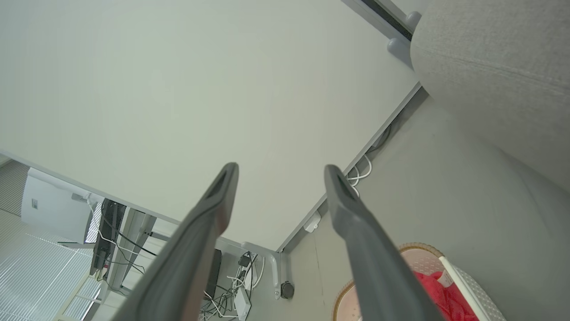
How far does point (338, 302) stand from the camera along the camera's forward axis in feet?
1.585

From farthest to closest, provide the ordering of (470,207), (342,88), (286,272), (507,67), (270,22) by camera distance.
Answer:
(286,272), (342,88), (270,22), (470,207), (507,67)

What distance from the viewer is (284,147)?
767 mm

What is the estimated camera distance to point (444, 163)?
56.9cm

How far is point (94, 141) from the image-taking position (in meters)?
0.717

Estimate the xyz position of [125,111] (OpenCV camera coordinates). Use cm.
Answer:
(-49.6, -15.2, 67.5)

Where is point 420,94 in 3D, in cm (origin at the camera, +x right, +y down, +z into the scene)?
(48.2, -22.6, 74.9)

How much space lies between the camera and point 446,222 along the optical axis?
501mm

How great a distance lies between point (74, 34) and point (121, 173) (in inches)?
17.84

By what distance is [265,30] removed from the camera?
588 millimetres

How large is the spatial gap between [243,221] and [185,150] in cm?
38.9

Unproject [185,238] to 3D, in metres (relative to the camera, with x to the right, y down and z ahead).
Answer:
(-0.030, 0.025, 0.067)

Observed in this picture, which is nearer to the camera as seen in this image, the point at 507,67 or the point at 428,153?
the point at 507,67

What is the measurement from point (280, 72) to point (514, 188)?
2.010ft

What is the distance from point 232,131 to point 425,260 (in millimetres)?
614

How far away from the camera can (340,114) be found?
0.718 meters

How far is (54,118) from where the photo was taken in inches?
26.42

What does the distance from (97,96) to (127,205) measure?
0.436 m

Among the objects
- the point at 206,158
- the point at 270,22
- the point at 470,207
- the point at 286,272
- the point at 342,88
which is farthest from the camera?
the point at 286,272

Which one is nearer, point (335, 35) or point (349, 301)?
point (349, 301)

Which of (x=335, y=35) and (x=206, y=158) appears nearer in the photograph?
(x=335, y=35)

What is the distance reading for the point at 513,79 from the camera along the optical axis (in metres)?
0.192

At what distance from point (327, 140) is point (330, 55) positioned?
0.272 m
